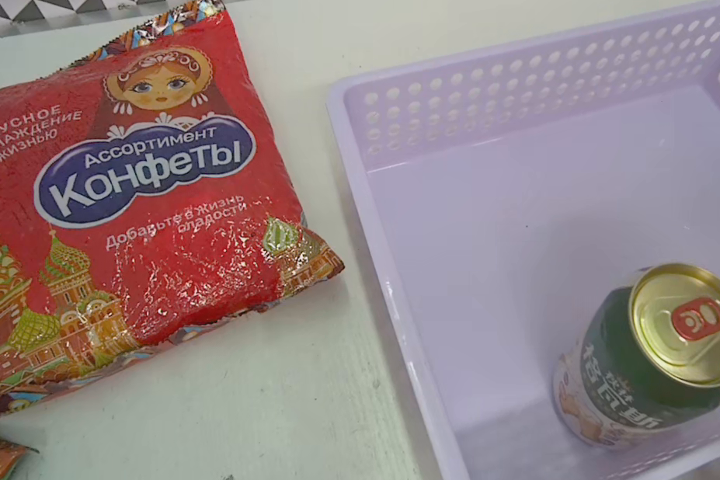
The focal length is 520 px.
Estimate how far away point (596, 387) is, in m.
0.274
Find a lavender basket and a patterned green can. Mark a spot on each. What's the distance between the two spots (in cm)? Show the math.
Lavender basket: at (551, 162), depth: about 41.2 cm
Patterned green can: at (660, 353), depth: about 23.3 cm
Gap in the image plane: about 9.8 cm
Depth gap = 41.2 - 23.3 = 17.9 cm
Total distance = sqrt(gap in the image plane^2 + depth gap^2) = sqrt(9.8^2 + 17.9^2) = 20.4 cm
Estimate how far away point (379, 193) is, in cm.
38.5
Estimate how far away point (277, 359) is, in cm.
32.4
